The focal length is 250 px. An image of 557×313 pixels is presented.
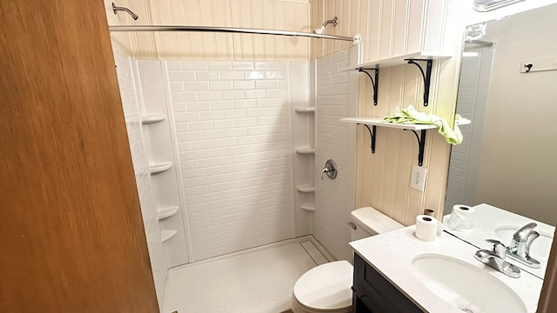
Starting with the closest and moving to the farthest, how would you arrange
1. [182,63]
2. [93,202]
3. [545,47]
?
1. [93,202]
2. [545,47]
3. [182,63]

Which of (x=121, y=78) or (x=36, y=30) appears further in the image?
(x=121, y=78)

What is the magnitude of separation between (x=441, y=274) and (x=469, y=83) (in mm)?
839

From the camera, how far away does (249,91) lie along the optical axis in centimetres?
222

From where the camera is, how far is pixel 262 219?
254cm

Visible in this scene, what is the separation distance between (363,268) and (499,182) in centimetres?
67

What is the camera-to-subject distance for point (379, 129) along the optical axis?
1598mm

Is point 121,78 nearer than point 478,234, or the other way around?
point 478,234

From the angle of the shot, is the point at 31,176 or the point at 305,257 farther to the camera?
the point at 305,257

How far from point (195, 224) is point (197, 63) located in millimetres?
1441

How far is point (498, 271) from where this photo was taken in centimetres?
96

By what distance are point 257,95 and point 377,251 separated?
64.0 inches

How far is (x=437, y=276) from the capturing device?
1089 mm

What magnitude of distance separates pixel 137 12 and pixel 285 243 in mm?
2432

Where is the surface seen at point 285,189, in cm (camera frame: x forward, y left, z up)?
(254, -8, -33)

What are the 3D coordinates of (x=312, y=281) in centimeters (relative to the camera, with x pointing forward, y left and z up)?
(154, -21, -77)

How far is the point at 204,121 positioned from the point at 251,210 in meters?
0.99

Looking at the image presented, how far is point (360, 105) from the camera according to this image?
67.5 inches

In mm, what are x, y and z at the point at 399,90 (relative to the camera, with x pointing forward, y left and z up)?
(1400, -683, 370)

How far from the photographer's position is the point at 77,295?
1.78ft

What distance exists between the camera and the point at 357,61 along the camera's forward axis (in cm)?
168

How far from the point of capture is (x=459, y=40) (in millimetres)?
1104

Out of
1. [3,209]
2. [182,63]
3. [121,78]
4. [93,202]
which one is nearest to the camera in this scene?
[3,209]
